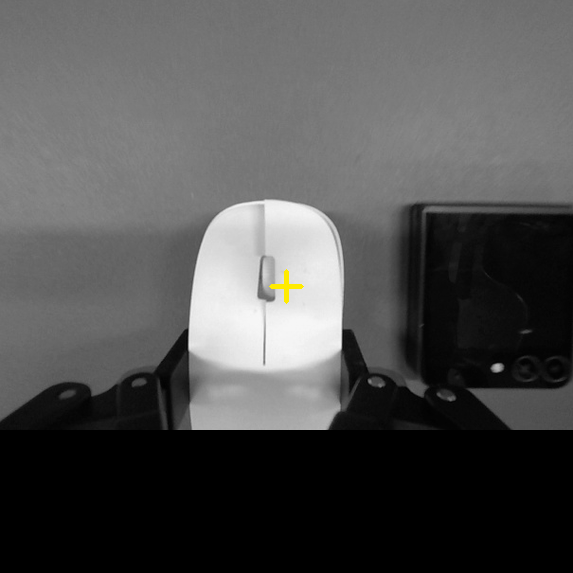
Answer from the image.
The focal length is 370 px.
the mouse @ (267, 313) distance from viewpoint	12.8 cm
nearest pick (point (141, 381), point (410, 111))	point (141, 381)
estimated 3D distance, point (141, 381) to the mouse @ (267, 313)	4.5 cm
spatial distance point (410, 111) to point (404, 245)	6.2 cm
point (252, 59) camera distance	16.7 cm
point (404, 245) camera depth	16.9 cm
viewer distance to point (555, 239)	15.3 cm
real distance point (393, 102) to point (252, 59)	6.7 cm
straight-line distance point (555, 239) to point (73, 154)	21.5 cm
